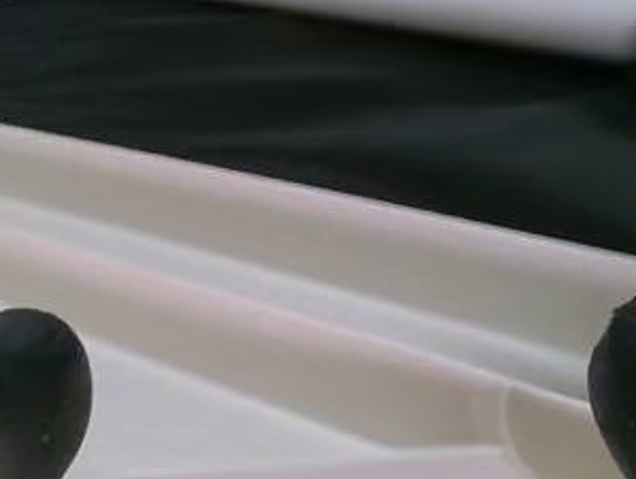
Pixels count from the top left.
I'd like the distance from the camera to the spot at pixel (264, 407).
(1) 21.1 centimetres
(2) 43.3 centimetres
(1) 21.1 centimetres
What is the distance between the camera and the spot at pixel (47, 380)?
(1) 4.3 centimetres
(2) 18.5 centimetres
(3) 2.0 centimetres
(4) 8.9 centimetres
(4) 8.9 centimetres
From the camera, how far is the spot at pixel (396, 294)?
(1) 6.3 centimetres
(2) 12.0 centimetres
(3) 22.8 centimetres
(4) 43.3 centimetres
(3) 22.8 centimetres
